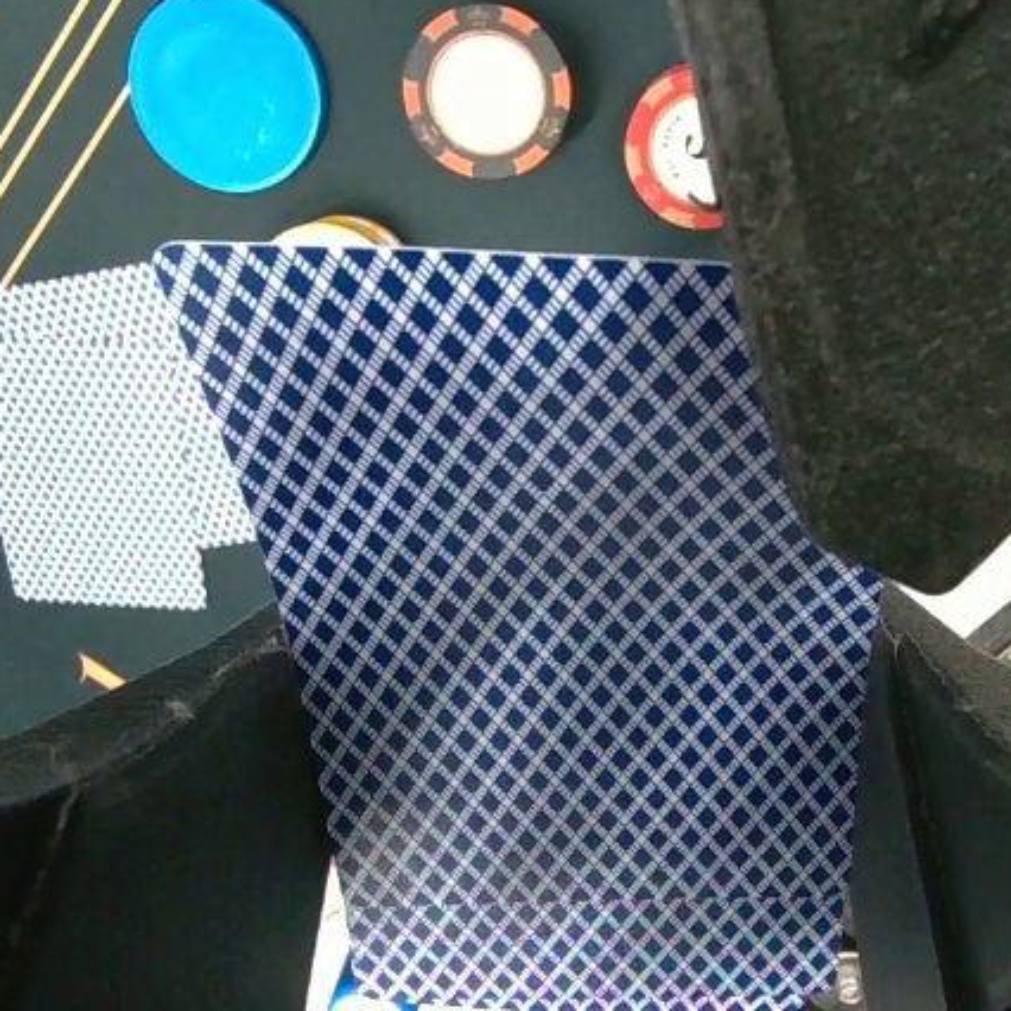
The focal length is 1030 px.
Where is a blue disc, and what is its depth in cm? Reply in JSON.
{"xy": [224, 67], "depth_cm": 25.9}
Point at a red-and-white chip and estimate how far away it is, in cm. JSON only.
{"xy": [665, 126], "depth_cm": 25.6}
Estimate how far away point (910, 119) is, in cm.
5.3
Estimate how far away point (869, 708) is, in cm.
11.6
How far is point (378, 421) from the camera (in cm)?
10.2
